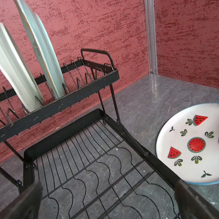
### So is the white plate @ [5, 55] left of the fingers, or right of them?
left

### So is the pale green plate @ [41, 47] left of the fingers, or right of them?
left

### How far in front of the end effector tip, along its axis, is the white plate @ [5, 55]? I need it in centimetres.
about 12.6 centimetres

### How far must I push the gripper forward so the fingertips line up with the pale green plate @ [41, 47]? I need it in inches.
about 5.4 inches

